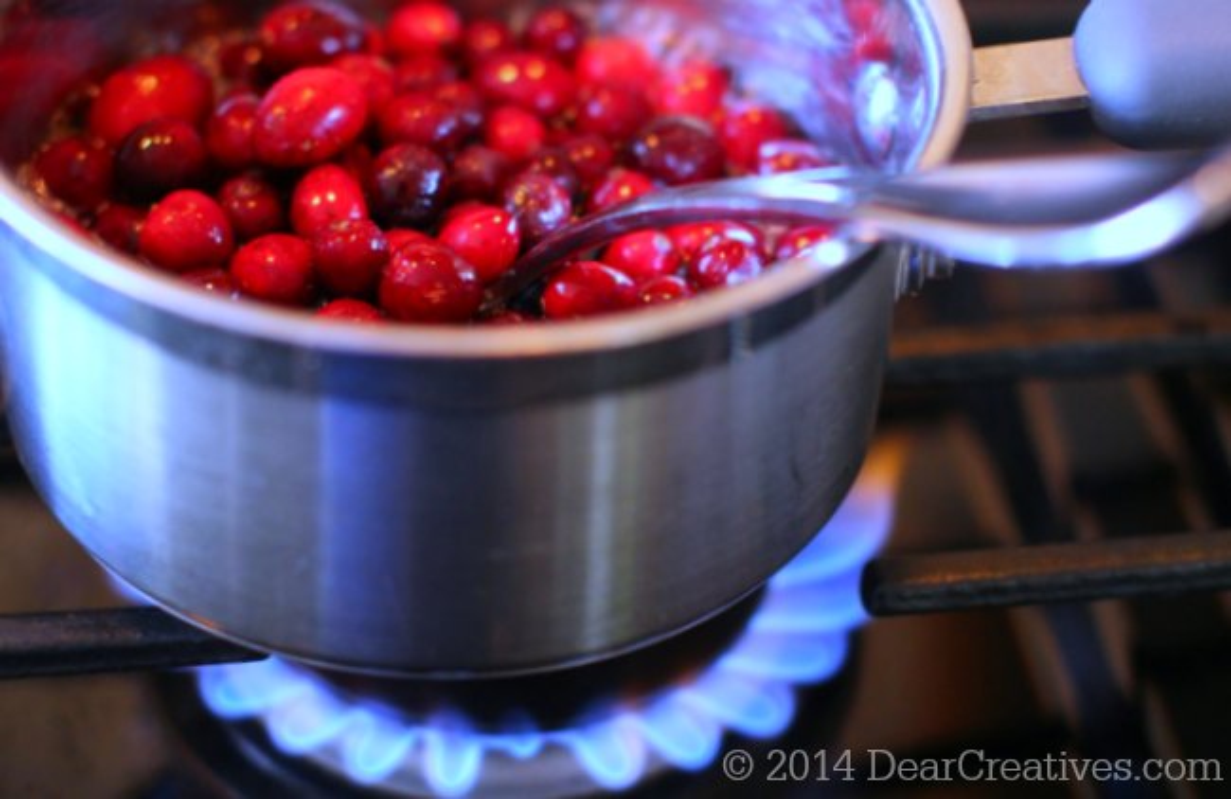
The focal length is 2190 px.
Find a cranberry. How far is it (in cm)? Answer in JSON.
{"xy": [150, 97], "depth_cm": 34.8}
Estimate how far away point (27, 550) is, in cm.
35.4
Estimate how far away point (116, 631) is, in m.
0.305
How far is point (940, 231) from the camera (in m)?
0.264
